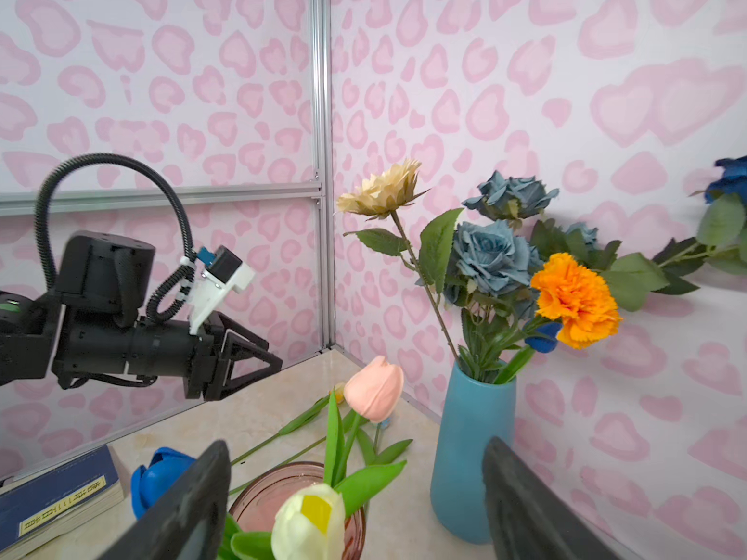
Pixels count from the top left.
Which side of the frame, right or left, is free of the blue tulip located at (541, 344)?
left

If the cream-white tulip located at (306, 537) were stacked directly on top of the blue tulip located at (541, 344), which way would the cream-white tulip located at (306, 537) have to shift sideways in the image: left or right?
right

